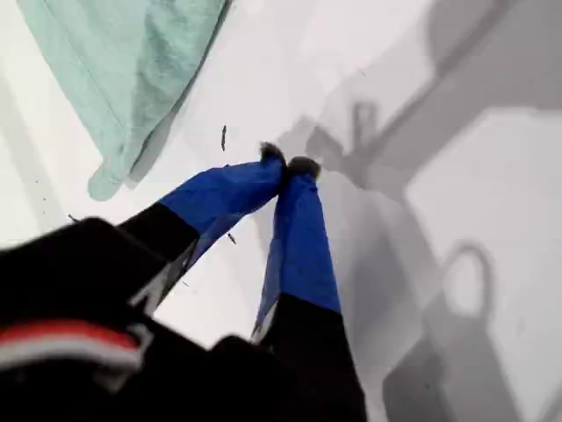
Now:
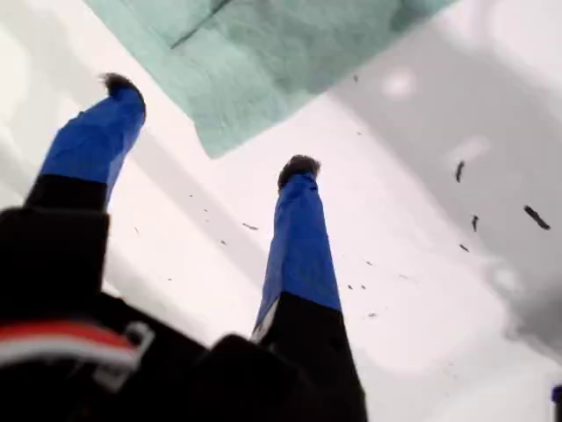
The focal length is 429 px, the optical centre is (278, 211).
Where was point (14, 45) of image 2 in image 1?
out of view
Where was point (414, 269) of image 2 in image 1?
[180, 293]
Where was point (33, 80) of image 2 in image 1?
out of view
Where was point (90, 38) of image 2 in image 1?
out of view
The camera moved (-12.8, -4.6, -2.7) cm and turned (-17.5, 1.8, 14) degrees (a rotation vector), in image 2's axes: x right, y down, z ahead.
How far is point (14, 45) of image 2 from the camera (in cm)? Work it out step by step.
Same point in image 1: out of view, so can't triangulate
Estimated depth ≈ 28.6 cm
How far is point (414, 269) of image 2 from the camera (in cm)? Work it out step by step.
Same point in image 1: (180, 293)
Lens distortion: small
Without the rotation = (180, 293) rotated by (17.5, -1.8, -14) degrees = (174, 185)
Shift in x = 174 − 414 = -240 px
Pixels from centre = 174 − 278 = -104 px
Depth = (focal length × move right − pixels from centre × move ahead) ÷ shift = (429 × (-12.8) − (-104) × (-2.7)) ÷ (-240) = (-5491.2 − 280.8) ÷ (-240) = -5772 ÷ (-240) = 24.1 cm
